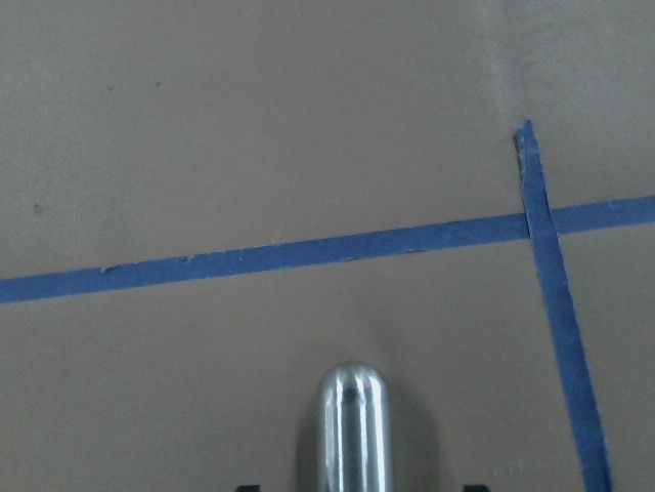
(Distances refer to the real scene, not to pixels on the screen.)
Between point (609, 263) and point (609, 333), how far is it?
Roughly 1.0 inches.

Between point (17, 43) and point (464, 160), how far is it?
Roughly 8.2 inches.

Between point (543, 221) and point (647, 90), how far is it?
Roughly 2.7 inches.

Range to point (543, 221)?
Roughly 7.0 inches.

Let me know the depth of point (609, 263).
Roughly 6.8 inches.

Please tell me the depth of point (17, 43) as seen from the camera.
Roughly 8.6 inches.

